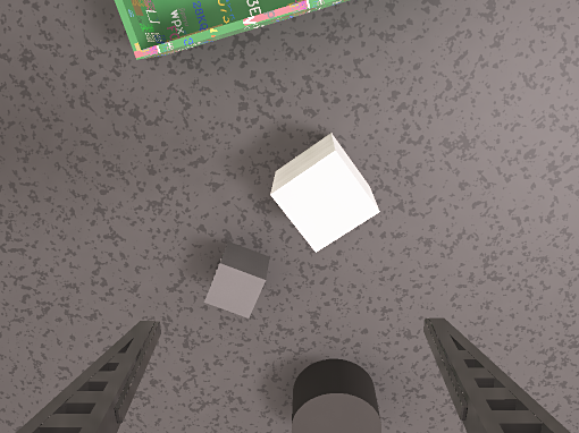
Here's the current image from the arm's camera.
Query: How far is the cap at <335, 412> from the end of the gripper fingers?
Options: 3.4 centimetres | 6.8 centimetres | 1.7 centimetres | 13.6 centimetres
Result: 13.6 centimetres
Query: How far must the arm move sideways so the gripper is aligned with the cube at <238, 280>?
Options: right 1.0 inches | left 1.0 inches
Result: left 1.0 inches
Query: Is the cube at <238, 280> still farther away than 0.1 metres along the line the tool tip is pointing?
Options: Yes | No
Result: No
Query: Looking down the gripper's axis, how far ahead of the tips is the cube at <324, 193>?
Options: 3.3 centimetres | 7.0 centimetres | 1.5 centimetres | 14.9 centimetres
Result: 7.0 centimetres
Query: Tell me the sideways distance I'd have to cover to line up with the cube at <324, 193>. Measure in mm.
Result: Right 13 millimetres
